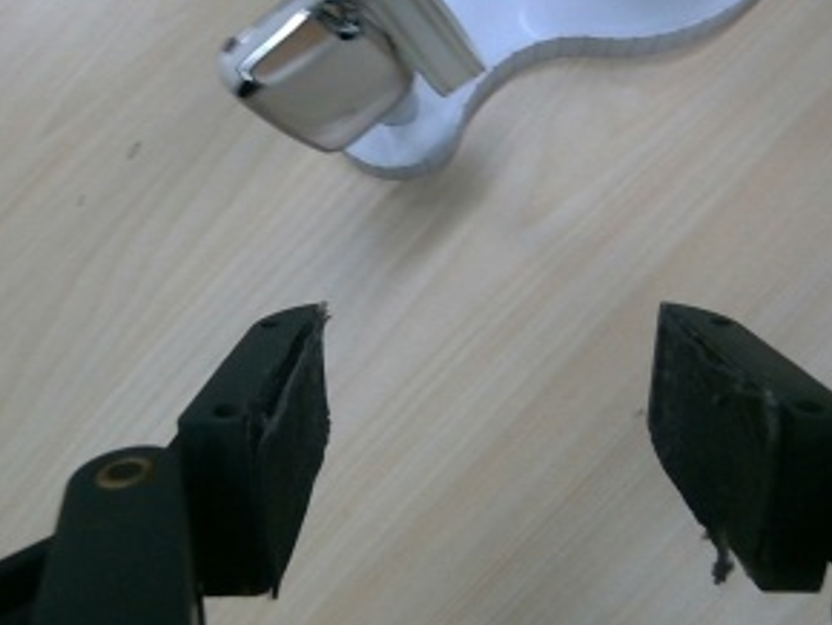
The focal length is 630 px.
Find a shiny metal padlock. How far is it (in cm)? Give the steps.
Pixel: (317, 73)
Opposite edges: (262, 18), (368, 124)
Size in pixels = √((368 - 262)² + (124 - 18)²) = 150 px
Real size ≈ 4.3 cm
Depth = focal length × real size / size in pixels = 630 × 4.3 / 150 = 18.1 cm
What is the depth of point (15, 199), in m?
0.283
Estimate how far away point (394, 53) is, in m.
0.189
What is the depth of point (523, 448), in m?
0.259
